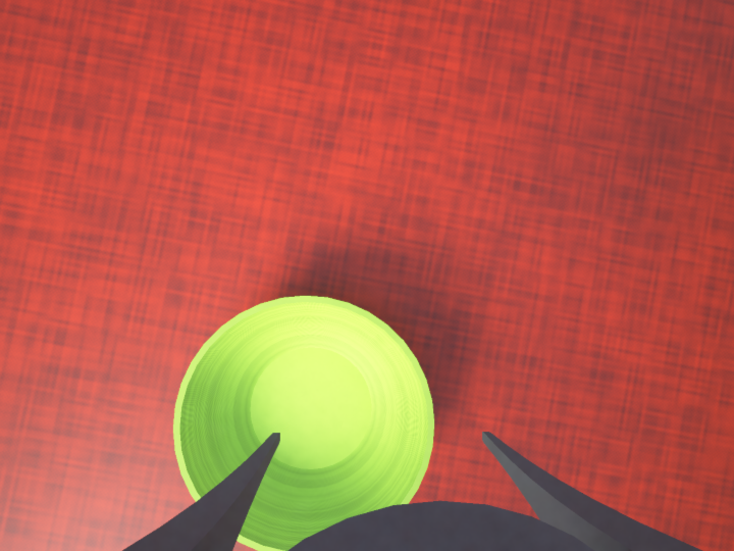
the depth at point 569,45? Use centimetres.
From the viewpoint of this photo, point 569,45 is 24.1 centimetres away.
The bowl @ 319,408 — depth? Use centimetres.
From the lens, the bowl @ 319,408 is about 22.7 centimetres away.
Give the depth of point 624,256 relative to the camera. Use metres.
The depth of point 624,256 is 0.239 metres.
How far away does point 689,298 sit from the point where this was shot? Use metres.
Point 689,298 sits 0.240 metres from the camera.
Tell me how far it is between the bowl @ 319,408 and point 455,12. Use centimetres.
Between the bowl @ 319,408 and point 455,12, the distance is 23.7 centimetres.
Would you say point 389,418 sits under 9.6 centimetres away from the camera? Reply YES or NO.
NO.
